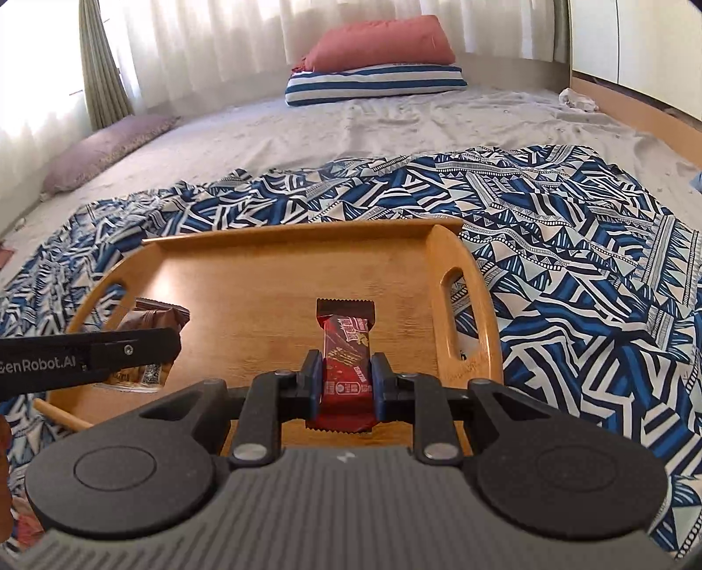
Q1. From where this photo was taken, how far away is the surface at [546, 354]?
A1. 19 centimetres

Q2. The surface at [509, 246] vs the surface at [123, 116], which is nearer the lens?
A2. the surface at [509, 246]

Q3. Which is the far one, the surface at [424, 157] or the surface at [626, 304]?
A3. the surface at [424, 157]

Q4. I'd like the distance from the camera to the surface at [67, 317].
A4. 29 centimetres

